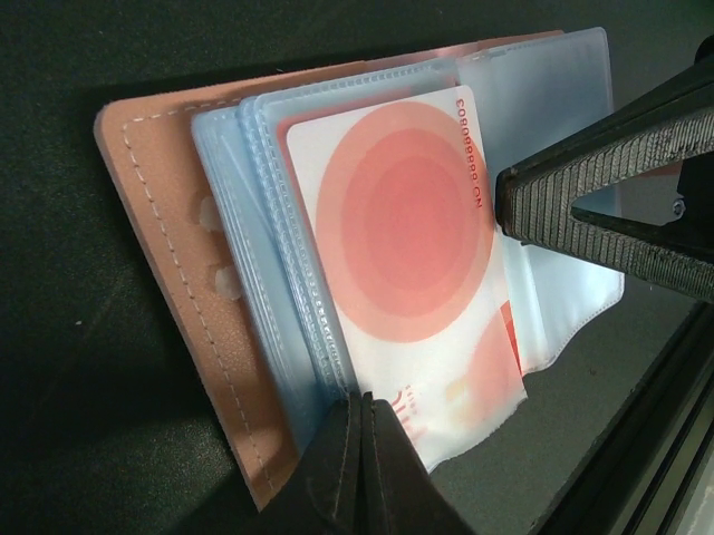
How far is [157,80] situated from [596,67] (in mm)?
133

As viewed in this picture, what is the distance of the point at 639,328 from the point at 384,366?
175 millimetres

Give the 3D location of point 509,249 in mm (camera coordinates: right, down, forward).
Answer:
(43, -6, 123)

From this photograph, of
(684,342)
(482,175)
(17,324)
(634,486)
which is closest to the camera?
(17,324)

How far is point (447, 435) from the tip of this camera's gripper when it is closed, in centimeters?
2.7

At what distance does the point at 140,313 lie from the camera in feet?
0.254

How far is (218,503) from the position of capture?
0.281ft

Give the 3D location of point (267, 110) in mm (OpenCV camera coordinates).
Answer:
(-16, -29, 78)

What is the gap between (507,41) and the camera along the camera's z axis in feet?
0.425

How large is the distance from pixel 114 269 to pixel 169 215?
0.013 m

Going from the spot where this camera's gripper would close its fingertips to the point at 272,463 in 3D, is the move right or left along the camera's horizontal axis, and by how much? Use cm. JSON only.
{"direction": "left", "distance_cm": 1.8}

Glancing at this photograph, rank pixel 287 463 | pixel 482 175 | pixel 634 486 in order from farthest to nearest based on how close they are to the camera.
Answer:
pixel 634 486
pixel 482 175
pixel 287 463

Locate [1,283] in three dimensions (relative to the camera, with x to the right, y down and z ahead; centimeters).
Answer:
(-5.4, 0.2, 6.6)

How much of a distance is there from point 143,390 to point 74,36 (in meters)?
0.061

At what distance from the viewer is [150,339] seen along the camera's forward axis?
78mm

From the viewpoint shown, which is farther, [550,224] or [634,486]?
[634,486]

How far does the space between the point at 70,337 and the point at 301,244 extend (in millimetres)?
41

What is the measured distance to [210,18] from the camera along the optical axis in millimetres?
85

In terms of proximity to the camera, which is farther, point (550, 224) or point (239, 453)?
point (550, 224)

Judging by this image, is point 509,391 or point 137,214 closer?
point 137,214

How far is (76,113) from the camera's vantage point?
0.071m

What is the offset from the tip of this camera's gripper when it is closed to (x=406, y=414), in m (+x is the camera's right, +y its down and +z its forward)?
(0.011, 0.000, 0.005)

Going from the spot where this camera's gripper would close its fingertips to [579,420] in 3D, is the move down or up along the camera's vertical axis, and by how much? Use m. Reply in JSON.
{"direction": "down", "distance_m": 0.027}

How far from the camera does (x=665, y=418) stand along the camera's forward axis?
0.237 m

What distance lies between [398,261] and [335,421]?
0.122ft

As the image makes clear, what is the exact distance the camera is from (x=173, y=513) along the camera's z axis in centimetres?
8.1

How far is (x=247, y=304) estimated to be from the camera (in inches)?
3.29
